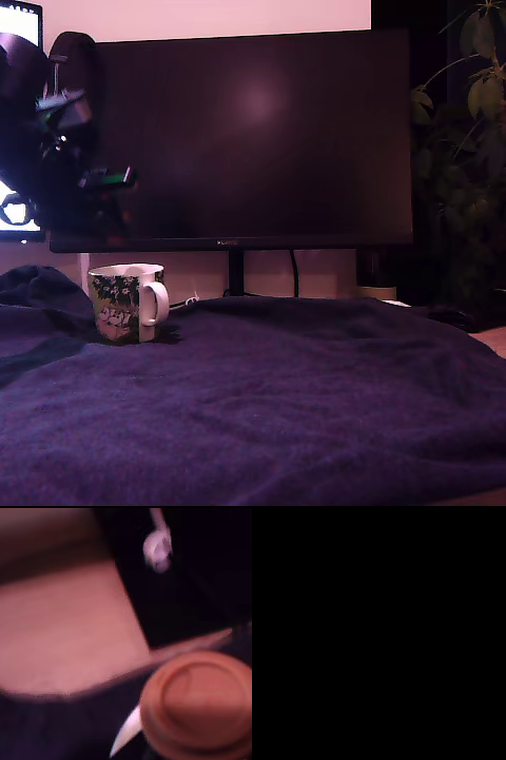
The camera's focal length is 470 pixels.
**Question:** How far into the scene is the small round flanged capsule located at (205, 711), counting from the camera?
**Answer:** 10.5cm

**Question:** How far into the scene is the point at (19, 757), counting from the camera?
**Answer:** 23.8cm

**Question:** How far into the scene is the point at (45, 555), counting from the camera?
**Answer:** 35.9cm

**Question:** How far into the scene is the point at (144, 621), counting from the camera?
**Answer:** 30.2cm

